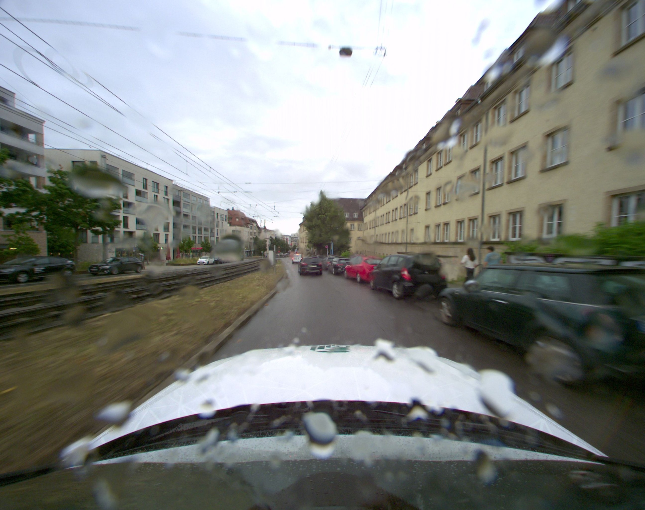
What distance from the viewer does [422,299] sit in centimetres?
808

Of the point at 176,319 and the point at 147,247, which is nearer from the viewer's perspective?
the point at 176,319

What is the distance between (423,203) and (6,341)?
103 feet

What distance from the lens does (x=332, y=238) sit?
47.2m

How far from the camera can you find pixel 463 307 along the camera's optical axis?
467cm

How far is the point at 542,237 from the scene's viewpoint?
1336 cm

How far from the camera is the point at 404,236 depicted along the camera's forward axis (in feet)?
121

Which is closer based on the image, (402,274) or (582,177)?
(402,274)

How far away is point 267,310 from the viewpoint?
22.6ft

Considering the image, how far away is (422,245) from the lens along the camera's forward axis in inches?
1147

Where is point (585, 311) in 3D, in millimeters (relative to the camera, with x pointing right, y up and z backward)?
(2894, -641, -2705)

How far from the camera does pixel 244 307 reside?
6.57m

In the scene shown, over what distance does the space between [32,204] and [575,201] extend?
33.0 metres

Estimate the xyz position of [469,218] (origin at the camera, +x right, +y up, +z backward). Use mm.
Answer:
(11782, 2846, -19949)

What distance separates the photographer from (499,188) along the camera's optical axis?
1658 centimetres

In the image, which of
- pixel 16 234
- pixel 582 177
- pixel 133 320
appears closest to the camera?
pixel 133 320

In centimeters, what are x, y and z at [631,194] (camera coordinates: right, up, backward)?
(1213, 230, -960)

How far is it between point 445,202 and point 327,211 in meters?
26.5

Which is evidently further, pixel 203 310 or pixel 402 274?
pixel 402 274

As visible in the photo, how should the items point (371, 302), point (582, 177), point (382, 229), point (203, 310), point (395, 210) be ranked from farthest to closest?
point (382, 229), point (395, 210), point (582, 177), point (371, 302), point (203, 310)

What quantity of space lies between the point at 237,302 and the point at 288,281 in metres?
7.98

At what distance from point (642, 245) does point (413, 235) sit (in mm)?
27417

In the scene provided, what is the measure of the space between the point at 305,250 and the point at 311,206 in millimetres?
27820
